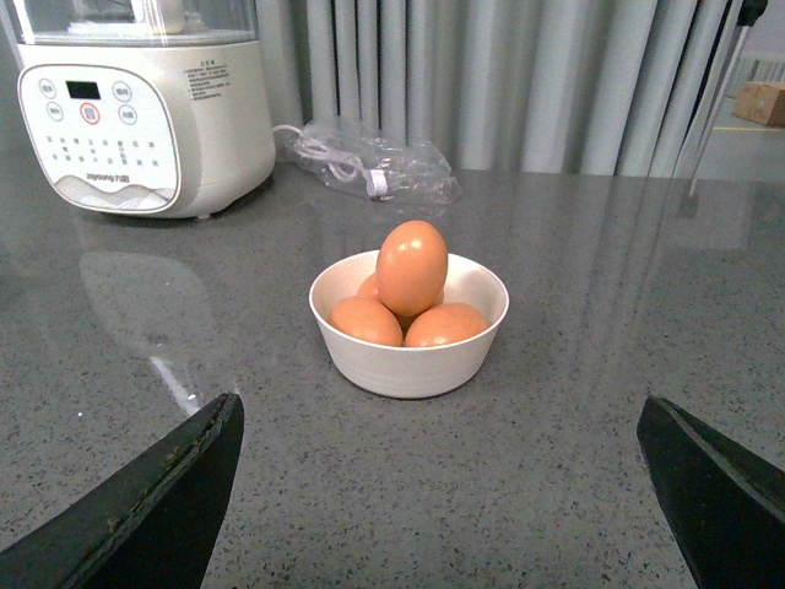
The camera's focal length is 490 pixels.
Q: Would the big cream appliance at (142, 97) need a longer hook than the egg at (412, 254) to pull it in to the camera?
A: yes
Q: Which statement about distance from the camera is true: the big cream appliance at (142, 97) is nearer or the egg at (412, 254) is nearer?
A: the egg is nearer
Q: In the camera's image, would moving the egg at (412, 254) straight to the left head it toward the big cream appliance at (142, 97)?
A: yes
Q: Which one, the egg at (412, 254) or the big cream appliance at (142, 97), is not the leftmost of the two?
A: the egg
